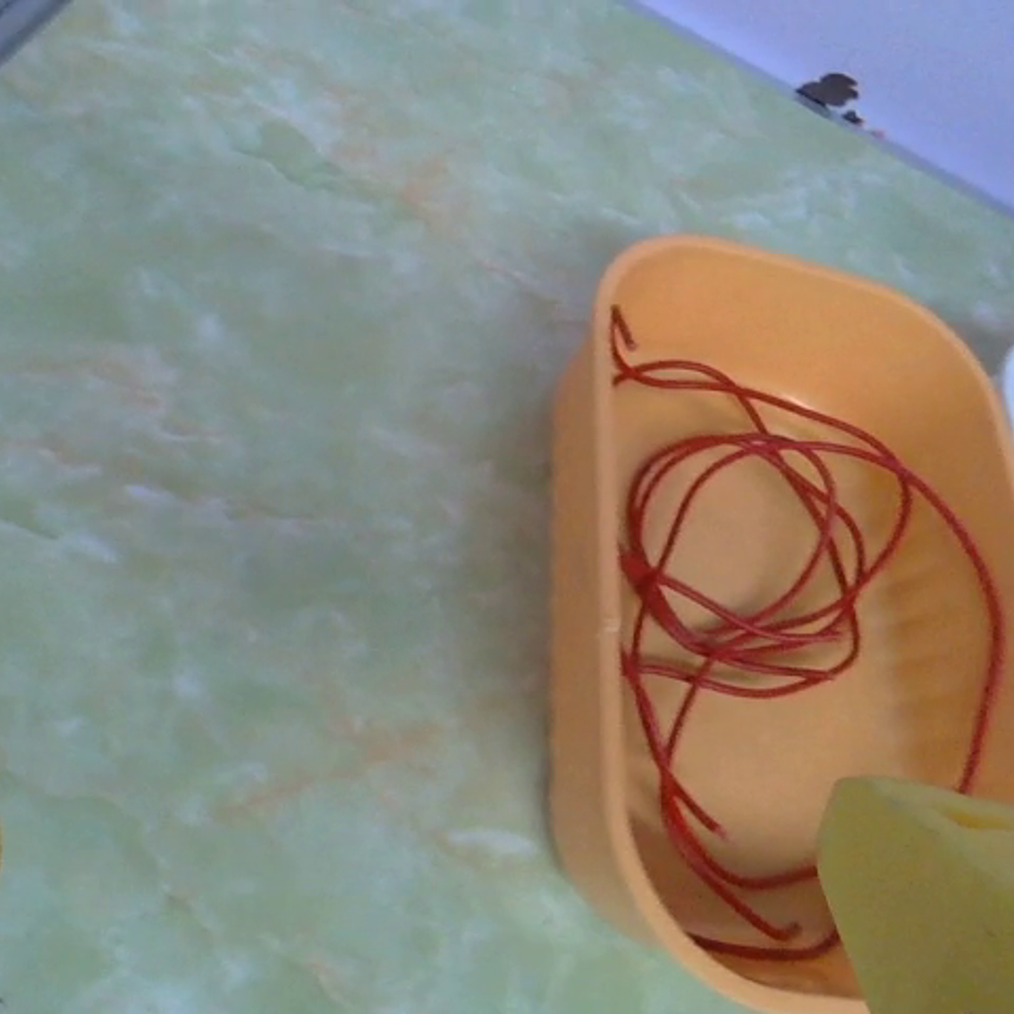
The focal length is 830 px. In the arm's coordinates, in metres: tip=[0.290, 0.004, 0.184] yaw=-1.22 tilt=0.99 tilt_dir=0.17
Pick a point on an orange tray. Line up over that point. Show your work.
Orange tray: at (586, 531)
Spot straight below the gripper: (253, 849)
Offset right in the image ≈ 0.086 m
Offset up in the image ≈ 0.089 m
Image right, in the arm's axes = (cos(yaw), sin(yaw)) = (cos(-1.22), sin(-1.22)) = (0.344, -0.939)
Image up, in the arm's axes = (-sin(yaw), cos(yaw)) = (0.939, 0.344)
Move = offset right × image right + offset up × image up = 0.086 × (0.344, -0.939) + 0.089 × (0.939, 0.344) = (0.113, -0.050) m
New position = tip + move = (0.290, 0.004) + (0.113, -0.050) = (0.403, -0.046) m
Distance to move = √(0.113² + (-0.050)²) = 0.124 m
Lined up before moving (within 0.02 m)? 0.124 ≥ 0.02, so no
